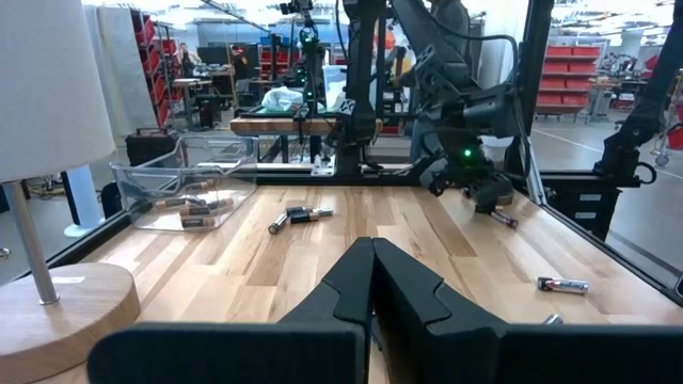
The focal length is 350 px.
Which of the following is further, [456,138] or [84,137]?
[456,138]

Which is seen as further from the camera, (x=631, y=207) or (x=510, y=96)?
(x=631, y=207)

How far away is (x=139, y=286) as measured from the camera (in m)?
0.412

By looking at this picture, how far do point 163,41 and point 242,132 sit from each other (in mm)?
3422

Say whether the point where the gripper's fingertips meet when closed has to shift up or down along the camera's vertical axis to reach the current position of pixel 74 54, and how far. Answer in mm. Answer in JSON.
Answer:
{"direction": "up", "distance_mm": 128}

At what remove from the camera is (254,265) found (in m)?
0.462

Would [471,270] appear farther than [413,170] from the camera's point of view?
No

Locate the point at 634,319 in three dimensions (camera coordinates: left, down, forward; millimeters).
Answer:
(-306, 131, 360)

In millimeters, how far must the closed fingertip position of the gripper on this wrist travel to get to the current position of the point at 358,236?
433

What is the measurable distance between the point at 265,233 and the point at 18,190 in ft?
1.055

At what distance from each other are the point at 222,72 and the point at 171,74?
0.631 metres

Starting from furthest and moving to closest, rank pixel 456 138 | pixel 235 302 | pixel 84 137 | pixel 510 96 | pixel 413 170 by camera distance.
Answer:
pixel 413 170 > pixel 456 138 > pixel 510 96 > pixel 235 302 > pixel 84 137

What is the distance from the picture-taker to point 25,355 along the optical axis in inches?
10.60

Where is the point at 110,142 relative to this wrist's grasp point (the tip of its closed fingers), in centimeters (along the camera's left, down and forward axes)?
(22.3, -6.7, 20.3)

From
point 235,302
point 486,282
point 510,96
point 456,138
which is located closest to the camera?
point 235,302

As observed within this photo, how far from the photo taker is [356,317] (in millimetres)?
60

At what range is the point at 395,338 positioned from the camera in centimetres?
7.8

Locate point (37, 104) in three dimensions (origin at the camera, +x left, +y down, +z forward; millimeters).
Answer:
(215, -64, 241)

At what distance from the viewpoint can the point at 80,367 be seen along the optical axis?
296 mm

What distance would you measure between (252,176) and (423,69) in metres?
0.423

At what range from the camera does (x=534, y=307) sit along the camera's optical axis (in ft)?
1.241

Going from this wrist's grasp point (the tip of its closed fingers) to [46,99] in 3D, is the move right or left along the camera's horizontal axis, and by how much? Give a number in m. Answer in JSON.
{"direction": "left", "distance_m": 0.223}

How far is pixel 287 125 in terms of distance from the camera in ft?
5.855

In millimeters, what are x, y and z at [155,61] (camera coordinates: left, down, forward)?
(2329, -1653, 4235)

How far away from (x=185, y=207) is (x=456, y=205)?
1.583 ft

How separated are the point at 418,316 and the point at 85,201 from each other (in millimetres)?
3114

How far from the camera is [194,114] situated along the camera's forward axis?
4.762 metres
